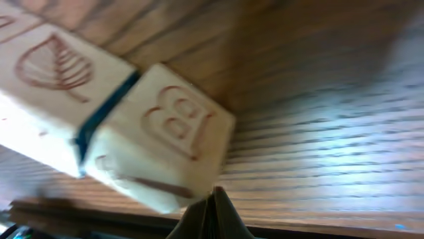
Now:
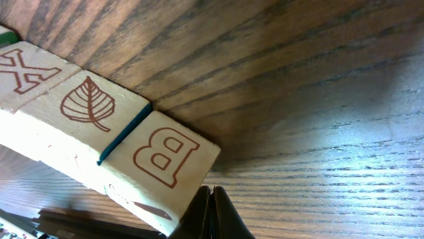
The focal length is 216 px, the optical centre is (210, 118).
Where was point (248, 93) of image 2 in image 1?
[202, 27]
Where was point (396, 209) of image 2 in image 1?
[373, 165]
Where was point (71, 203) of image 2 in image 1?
[40, 190]
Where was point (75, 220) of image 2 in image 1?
[48, 208]
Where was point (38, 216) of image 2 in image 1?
[9, 207]
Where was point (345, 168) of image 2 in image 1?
[319, 119]
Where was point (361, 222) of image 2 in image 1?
[337, 184]
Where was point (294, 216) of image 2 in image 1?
[268, 183]
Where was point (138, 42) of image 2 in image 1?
out of view
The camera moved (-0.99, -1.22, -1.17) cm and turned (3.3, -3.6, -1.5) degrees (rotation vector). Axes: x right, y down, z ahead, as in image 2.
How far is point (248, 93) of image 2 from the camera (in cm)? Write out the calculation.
Same point in image 1: (202, 27)
Lens distortion: small
Without the rotation = (202, 27) rotated by (-3.3, 3.6, 1.5) degrees = (218, 41)
Disparity in y = 41 - 93 = -52 px
Pixels from centre = 41 - 118 = -77 px
Depth = (focal length * move down - pixels from centre * move ahead) / disparity = (216 * (-1.22) - (-77) * (-1.17)) / (-52) = (-263.52 - 90.09) / (-52) = -353.61 / (-52) = 6.8 cm
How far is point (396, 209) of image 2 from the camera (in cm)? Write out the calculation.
Same point in image 1: (373, 165)
Lens distortion: small
Without the rotation = (373, 165) rotated by (-3.3, 3.6, 1.5) degrees = (397, 186)
Disparity in y = 186 - 209 = -23 px
Pixels from centre = 186 - 118 = 68 px
Depth = (focal length * move down - pixels from centre * move ahead) / disparity = (216 * (-1.22) - 68 * (-1.17)) / (-23) = (-263.52 - (-79.56)) / (-23) = -183.96 / (-23) = 8.0 cm
